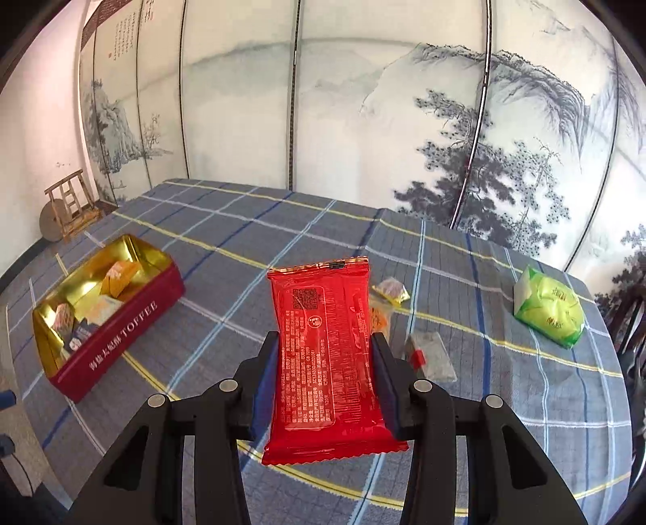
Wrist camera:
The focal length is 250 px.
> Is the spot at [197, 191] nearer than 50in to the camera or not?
Yep.
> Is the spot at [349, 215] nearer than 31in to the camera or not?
Yep.
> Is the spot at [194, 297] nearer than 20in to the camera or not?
Yep.
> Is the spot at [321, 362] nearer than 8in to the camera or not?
Yep.
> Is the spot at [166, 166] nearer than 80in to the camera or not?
Yep.
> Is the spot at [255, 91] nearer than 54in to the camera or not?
Yep.
